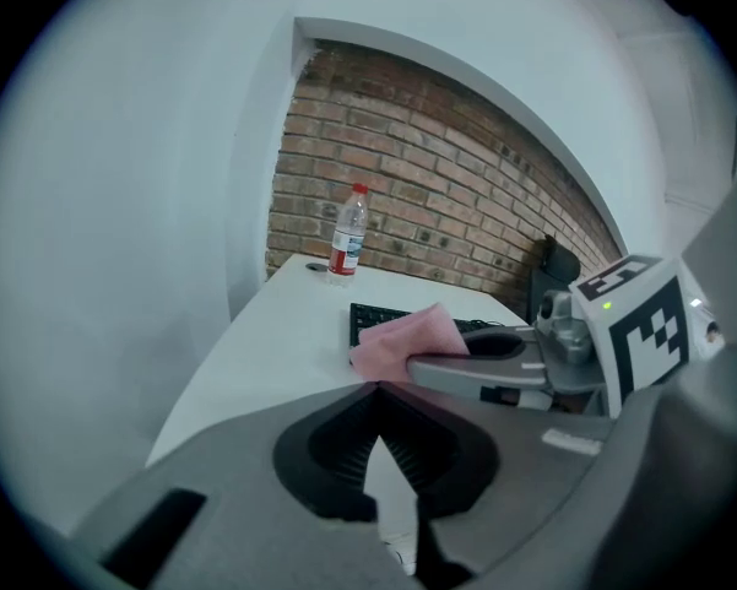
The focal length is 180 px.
What distance is the cloth located at (405, 340) from the camera at?
a. 42 mm
b. 79 mm
c. 146 mm
Answer: c. 146 mm
What distance is point (426, 248) from the camera at?
a. 150 mm
b. 74 mm
c. 305 mm
d. 619 mm
Answer: d. 619 mm
What distance is point (342, 173) from the camera at?
a. 328 mm
b. 222 mm
c. 486 mm
d. 150 mm
Answer: c. 486 mm
What distance is point (464, 160) from the camera at?
a. 493 mm
b. 226 mm
Answer: a. 493 mm
What distance is point (374, 458) from the camera at?
a. 407 mm
b. 131 mm
c. 717 mm
d. 231 mm
Answer: b. 131 mm
What distance is point (340, 157) from the camera at?
a. 464 mm
b. 812 mm
c. 265 mm
d. 1422 mm
Answer: a. 464 mm
